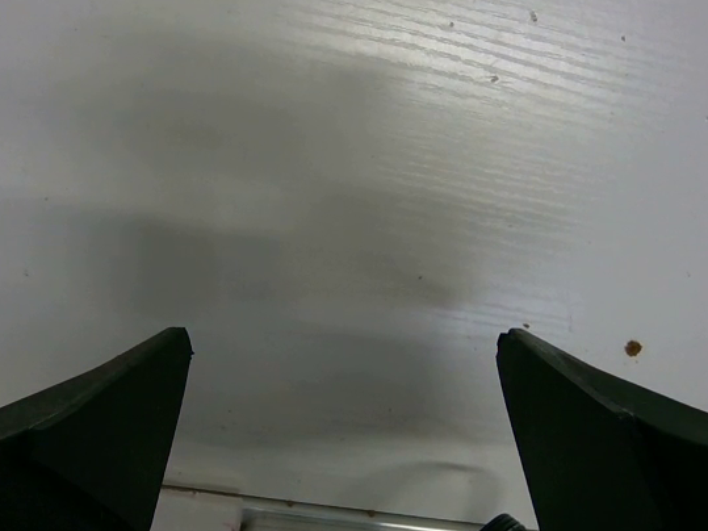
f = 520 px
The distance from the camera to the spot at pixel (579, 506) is 4 in.
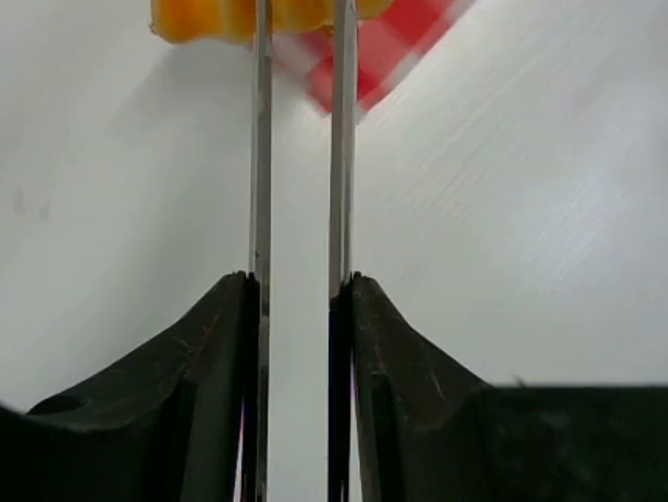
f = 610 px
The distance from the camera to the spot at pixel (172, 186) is 15 in.
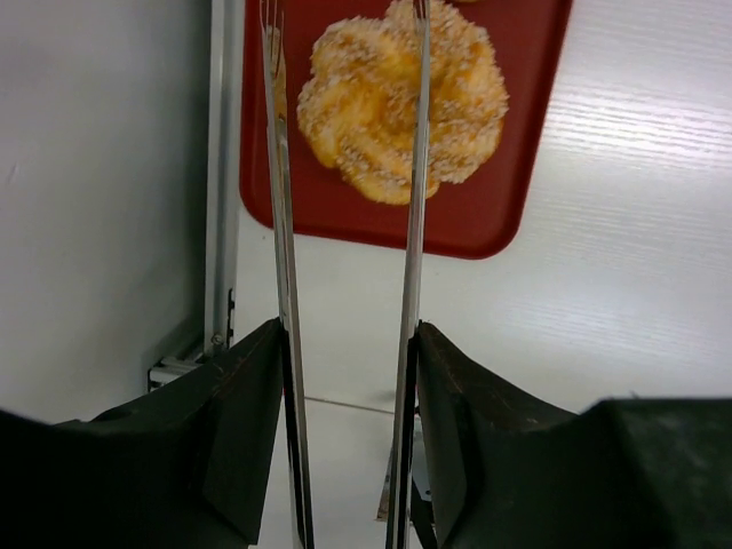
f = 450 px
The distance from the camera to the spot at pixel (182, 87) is 15 in.
